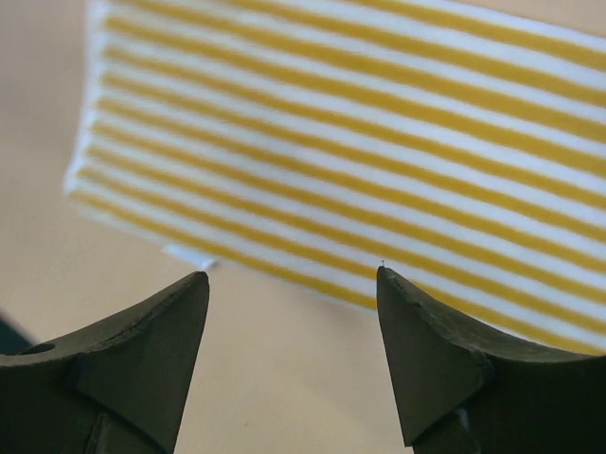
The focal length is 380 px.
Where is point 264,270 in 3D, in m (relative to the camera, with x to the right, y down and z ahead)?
(-0.027, 0.028, 0.253)

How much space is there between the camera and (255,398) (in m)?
0.269

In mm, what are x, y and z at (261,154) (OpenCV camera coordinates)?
(-28, -48, 241)

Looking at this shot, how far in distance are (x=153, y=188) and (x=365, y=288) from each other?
0.524 feet

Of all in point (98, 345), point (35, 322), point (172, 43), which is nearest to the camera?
point (98, 345)

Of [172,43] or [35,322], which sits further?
[35,322]

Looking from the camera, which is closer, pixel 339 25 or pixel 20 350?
pixel 339 25

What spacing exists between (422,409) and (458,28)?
0.209 m

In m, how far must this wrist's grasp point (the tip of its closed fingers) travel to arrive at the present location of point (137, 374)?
0.073

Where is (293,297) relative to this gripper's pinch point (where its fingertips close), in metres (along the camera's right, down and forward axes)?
(-0.003, 0.026, 0.104)

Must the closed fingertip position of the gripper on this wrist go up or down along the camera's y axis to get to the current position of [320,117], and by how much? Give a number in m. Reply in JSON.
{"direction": "up", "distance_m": 0.089}

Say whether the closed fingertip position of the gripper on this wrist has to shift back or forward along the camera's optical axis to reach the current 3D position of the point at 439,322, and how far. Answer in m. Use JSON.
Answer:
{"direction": "back", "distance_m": 0.059}

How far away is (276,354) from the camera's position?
261 millimetres

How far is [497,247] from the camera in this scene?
22.4cm

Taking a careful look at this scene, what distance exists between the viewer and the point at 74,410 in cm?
6.3

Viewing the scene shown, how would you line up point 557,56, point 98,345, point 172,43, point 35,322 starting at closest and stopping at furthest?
1. point 98,345
2. point 557,56
3. point 172,43
4. point 35,322

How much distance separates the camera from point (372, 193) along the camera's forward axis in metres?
0.232

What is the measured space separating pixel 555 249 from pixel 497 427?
198 mm

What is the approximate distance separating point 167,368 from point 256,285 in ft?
0.500

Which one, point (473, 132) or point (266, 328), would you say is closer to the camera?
point (473, 132)

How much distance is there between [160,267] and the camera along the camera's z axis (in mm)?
267

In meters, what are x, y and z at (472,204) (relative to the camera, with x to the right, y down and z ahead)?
(0.100, -0.015, 0.223)

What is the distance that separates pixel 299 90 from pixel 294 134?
2.7 cm

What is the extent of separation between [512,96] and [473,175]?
49 millimetres

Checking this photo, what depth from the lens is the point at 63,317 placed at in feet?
0.939

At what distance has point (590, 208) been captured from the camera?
0.213 metres

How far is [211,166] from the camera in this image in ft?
0.812
